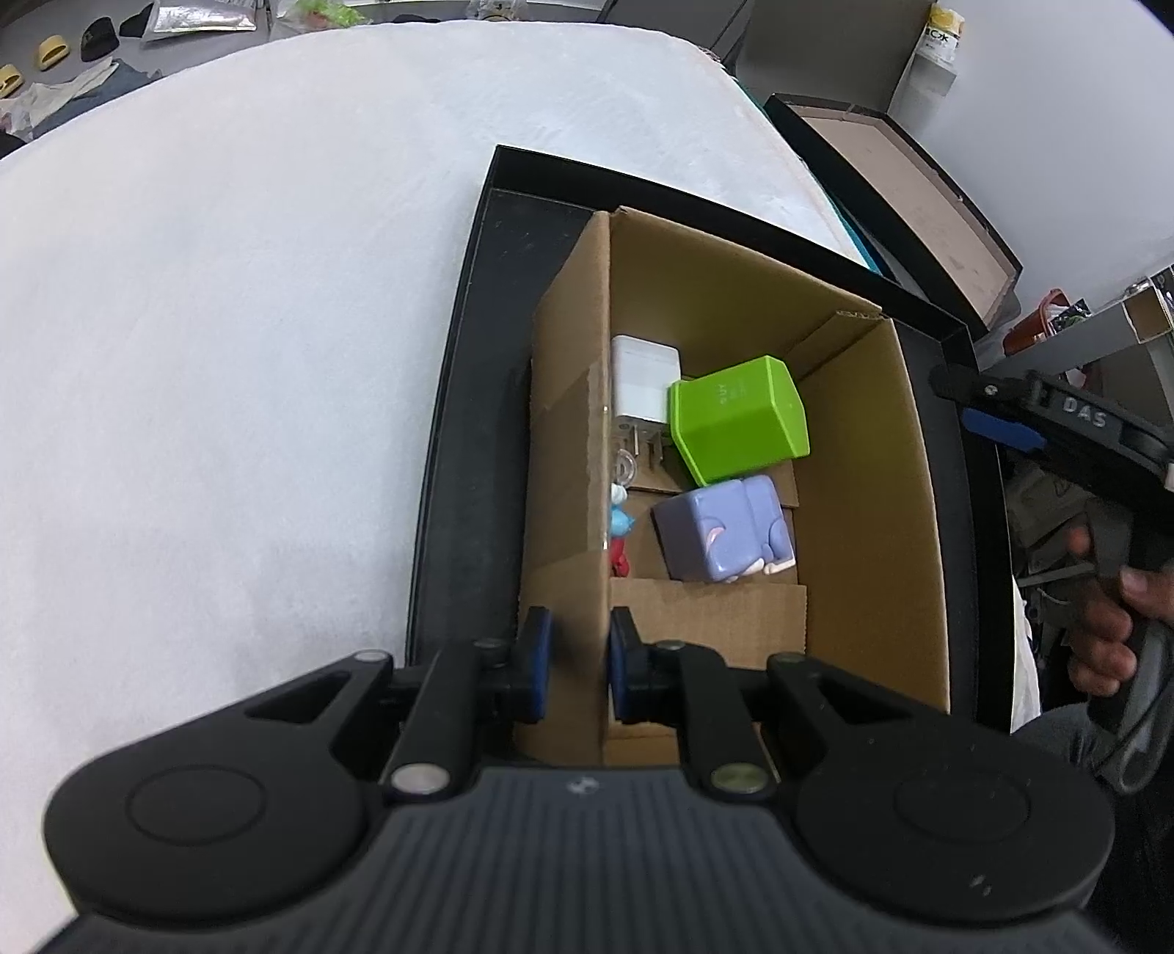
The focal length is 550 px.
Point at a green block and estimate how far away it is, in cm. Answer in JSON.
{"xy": [738, 419], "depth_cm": 22.2}
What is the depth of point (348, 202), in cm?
26.3
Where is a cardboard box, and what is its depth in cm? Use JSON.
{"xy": [866, 514], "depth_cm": 23.5}
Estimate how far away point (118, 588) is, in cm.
17.4
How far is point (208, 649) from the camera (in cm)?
18.4
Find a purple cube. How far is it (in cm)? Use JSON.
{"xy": [723, 529], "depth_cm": 21.9}
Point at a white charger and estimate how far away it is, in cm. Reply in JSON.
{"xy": [644, 390], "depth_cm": 25.1}
